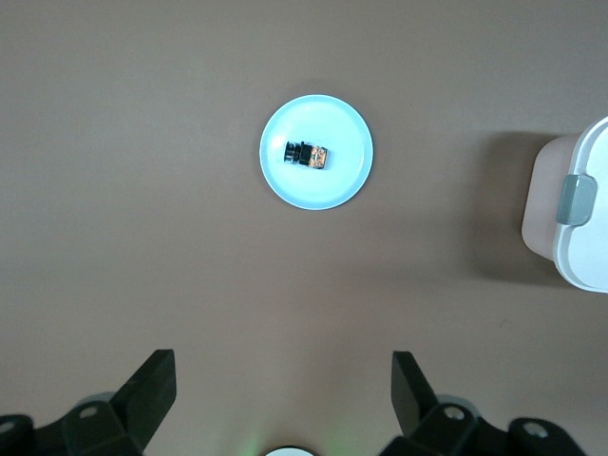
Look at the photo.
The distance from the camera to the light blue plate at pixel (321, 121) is 24in.
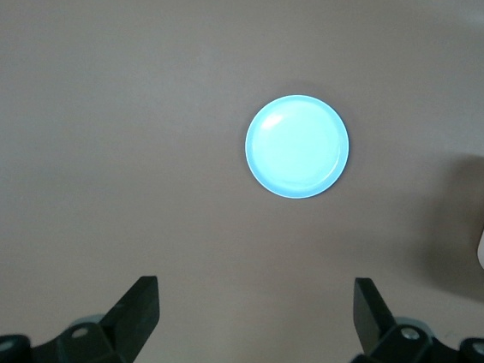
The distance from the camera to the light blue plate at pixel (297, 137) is 24in.
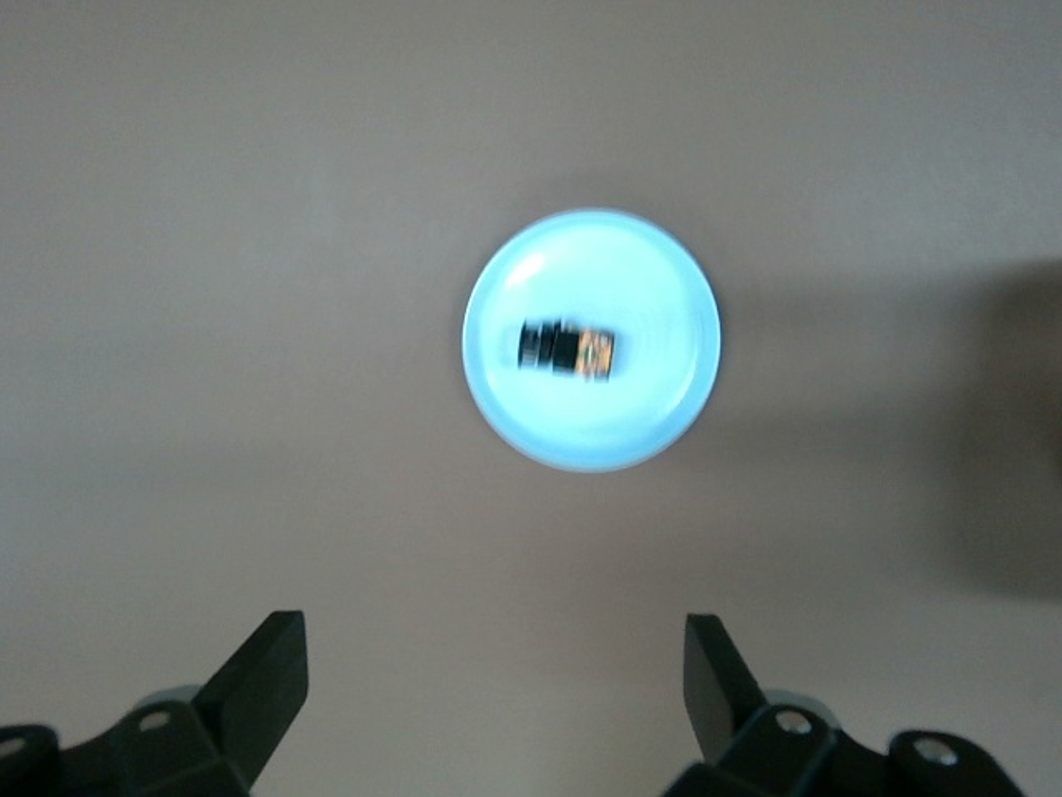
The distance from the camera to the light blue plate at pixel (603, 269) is 18in.
